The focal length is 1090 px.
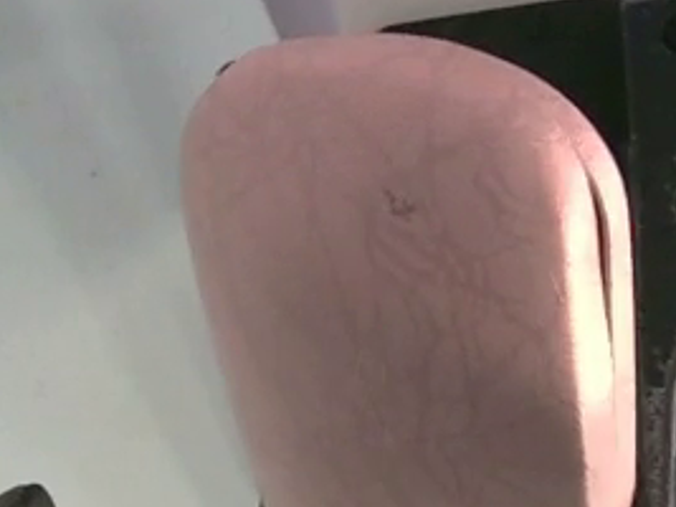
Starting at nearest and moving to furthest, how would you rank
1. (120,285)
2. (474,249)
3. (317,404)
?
(474,249)
(317,404)
(120,285)

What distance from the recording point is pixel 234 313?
6.26 inches

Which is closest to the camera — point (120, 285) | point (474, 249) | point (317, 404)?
point (474, 249)

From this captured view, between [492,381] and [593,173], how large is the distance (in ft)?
0.10

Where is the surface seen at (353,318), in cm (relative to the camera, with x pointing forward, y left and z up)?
(15.3, -0.2, -0.9)

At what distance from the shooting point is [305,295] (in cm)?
15.4

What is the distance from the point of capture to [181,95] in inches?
23.58

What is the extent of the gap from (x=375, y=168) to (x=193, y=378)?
1.271ft

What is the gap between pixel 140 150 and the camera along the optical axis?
544mm

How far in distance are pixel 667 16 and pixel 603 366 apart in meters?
0.09

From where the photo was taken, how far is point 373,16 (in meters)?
0.25

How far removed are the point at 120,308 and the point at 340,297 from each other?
1.127 feet

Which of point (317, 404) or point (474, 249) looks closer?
point (474, 249)

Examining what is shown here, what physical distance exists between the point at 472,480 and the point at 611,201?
47mm

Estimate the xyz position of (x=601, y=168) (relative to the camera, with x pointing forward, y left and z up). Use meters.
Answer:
(0.138, -0.033, 0.010)

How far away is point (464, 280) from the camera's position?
0.14 meters

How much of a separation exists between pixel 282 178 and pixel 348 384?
33mm

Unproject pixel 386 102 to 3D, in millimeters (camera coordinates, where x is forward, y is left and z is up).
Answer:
(138, -6, 18)

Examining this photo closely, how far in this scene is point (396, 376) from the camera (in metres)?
0.15

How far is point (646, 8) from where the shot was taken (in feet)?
0.69

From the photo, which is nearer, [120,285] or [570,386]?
[570,386]

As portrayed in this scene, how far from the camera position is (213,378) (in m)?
0.53
